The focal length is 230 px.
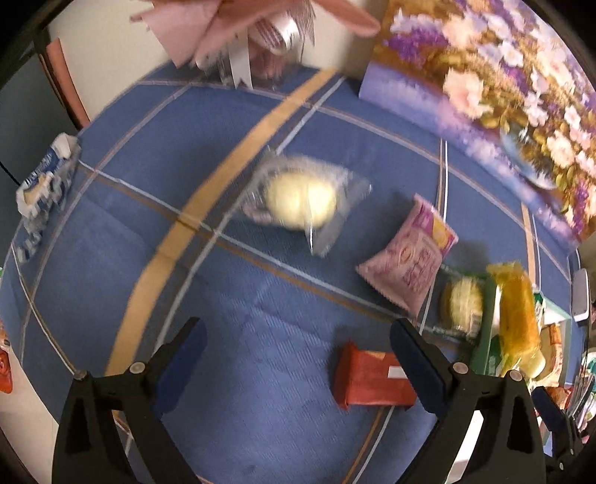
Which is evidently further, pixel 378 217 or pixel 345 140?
pixel 345 140

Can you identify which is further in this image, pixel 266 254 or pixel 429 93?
pixel 429 93

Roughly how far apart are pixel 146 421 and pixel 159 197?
0.725ft

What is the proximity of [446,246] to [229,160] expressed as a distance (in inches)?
9.17

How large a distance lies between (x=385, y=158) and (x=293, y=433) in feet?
0.982

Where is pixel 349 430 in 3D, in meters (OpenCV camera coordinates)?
(0.043, 0.143, 0.143)

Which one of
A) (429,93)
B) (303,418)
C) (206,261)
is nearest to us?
(303,418)

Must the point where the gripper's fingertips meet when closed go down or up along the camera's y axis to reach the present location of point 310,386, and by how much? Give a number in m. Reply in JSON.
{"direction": "down", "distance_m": 0.066}

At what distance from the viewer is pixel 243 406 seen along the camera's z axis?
14.6cm

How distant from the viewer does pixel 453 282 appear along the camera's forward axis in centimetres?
17.7

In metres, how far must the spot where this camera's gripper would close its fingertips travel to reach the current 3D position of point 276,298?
0.051

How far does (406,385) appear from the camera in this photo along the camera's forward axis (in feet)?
0.446

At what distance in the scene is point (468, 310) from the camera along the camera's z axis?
0.533ft

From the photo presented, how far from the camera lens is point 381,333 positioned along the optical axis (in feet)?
0.570

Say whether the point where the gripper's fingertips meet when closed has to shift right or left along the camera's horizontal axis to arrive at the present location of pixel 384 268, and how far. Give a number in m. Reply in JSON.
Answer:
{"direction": "right", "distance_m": 0.067}

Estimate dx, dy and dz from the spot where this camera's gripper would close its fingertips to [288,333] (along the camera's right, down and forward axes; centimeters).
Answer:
(-0.6, 2.6, 3.9)

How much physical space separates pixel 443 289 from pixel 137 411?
242 millimetres

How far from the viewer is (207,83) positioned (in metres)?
0.291

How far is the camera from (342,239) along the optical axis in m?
0.201

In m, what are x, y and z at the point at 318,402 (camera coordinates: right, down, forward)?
(0.016, 0.114, 0.151)

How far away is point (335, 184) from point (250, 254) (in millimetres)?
90

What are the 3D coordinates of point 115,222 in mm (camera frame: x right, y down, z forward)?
(-198, -37, 190)

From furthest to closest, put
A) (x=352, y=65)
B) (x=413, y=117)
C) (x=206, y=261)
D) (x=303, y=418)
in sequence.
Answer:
(x=352, y=65)
(x=413, y=117)
(x=206, y=261)
(x=303, y=418)

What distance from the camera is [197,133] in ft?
0.788

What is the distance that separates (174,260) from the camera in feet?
0.598

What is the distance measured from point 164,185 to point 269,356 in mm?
201

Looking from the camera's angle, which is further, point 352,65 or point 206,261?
point 352,65
